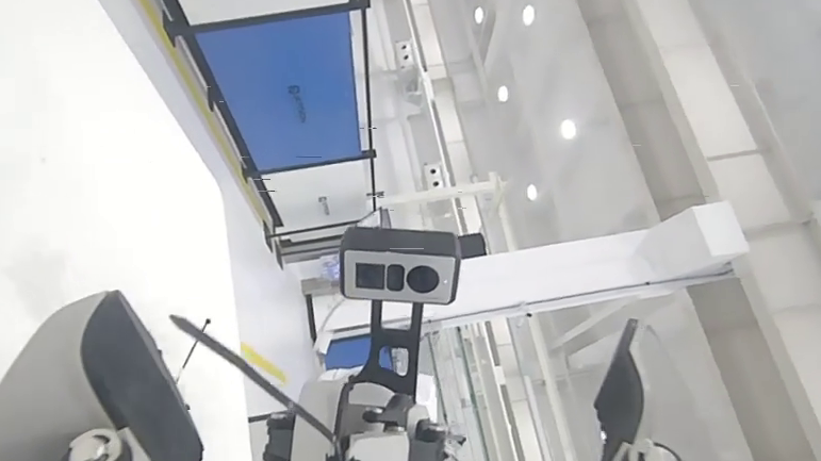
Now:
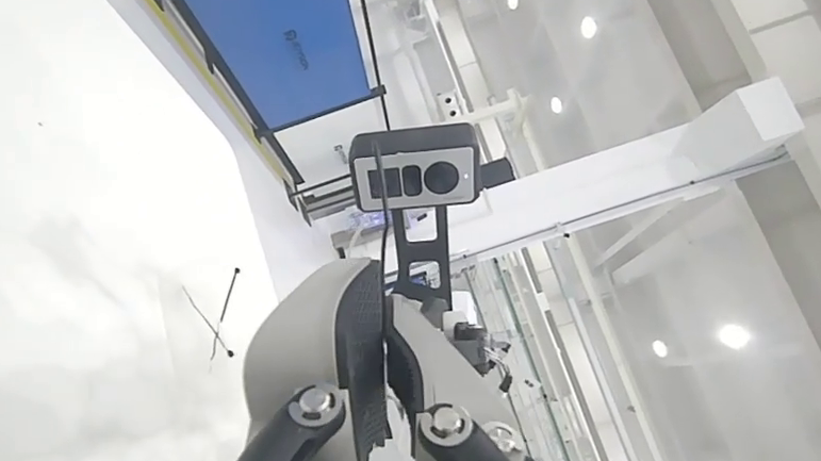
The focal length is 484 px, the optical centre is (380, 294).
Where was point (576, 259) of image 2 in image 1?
[535, 339]
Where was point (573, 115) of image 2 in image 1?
[546, 204]
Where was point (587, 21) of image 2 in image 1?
[567, 124]
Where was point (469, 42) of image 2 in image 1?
[459, 122]
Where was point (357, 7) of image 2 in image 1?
[360, 75]
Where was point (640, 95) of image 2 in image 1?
[607, 197]
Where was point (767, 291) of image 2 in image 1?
[708, 397]
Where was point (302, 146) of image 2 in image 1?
[288, 192]
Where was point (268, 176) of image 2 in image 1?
[249, 216]
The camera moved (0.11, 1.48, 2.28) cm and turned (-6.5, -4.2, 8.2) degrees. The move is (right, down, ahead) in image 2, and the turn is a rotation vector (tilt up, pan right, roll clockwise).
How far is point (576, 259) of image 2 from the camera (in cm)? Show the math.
Match in image 1: (535, 339)
Lens distortion: small
Without the rotation = (535, 339) rotated by (6.5, 4.2, -8.2) degrees = (576, 259)
Parallax in x = 576 - 576 = 0 px, too small to triangulate
Depth by eye: about 462.1 cm
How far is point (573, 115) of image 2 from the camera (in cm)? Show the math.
Match in image 1: (546, 204)
Lens distortion: small
Without the rotation = (546, 204) rotated by (6.5, 4.2, -8.2) degrees = (573, 115)
Parallax in x = 573 - 573 = 0 px, too small to triangulate
Depth by eye: about 423.4 cm
